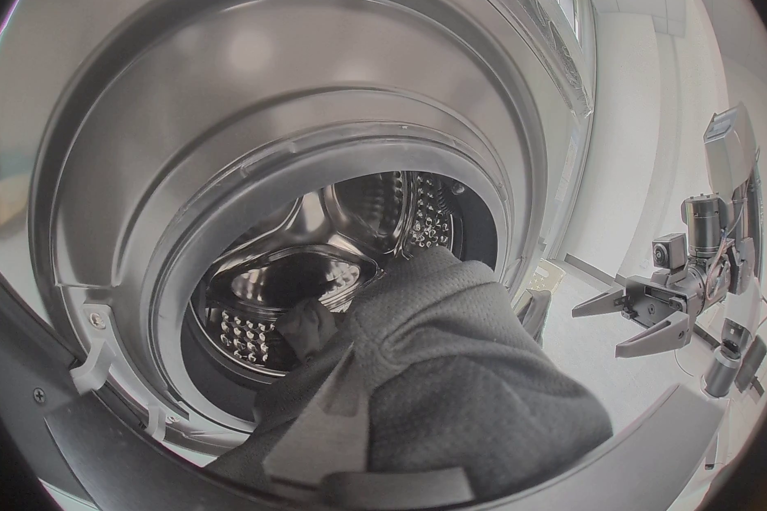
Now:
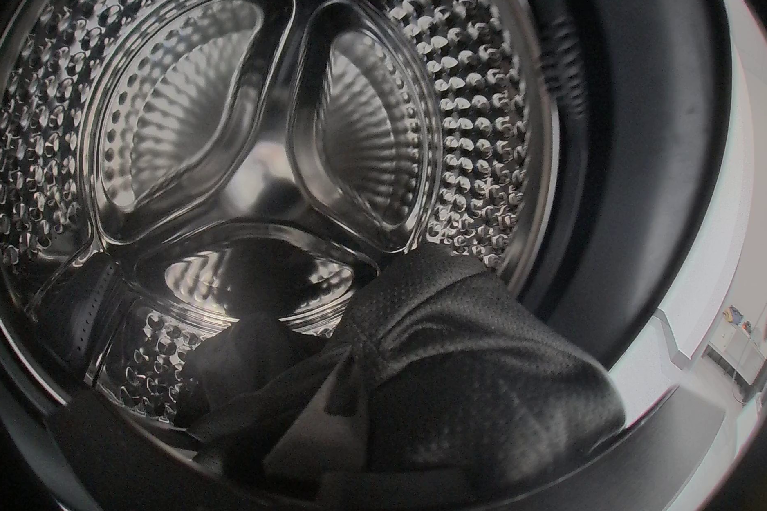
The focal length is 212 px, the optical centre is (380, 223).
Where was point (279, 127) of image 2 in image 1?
[311, 189]
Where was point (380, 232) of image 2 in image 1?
[377, 241]
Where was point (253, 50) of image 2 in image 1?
hidden
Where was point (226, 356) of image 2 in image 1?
[297, 324]
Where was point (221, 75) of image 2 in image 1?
hidden
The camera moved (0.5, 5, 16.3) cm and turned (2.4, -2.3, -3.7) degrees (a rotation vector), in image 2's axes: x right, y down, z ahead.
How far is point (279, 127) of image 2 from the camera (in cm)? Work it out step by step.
Same point in image 1: (311, 189)
Lens distortion: too large to triangulate
Depth ≈ 19.8 cm
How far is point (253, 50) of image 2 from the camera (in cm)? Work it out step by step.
Same point in image 1: hidden, so can't triangulate
Depth ≈ 17.0 cm
